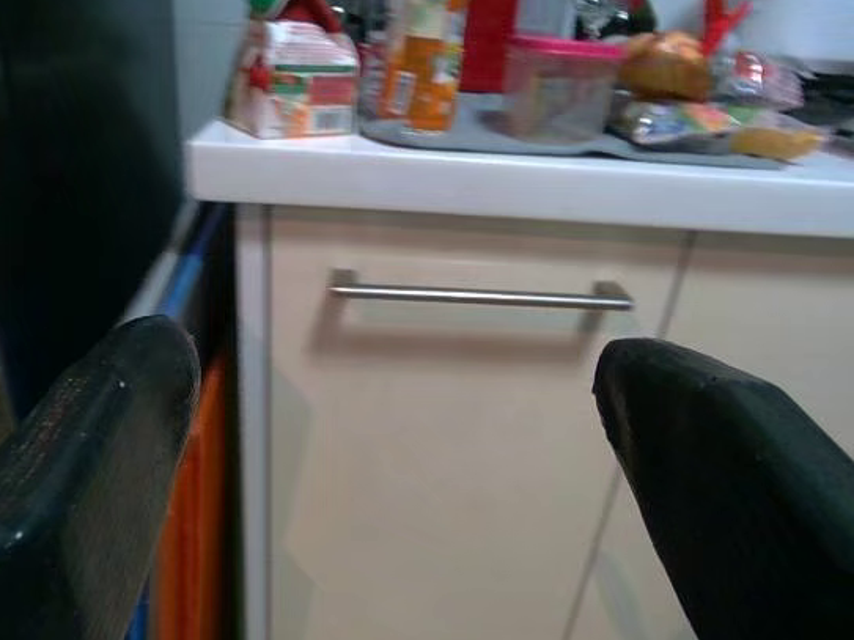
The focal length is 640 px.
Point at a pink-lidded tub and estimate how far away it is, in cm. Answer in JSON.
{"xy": [559, 82], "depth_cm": 41.0}
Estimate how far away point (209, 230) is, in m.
0.420
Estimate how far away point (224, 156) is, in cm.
37.7
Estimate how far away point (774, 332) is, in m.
0.462
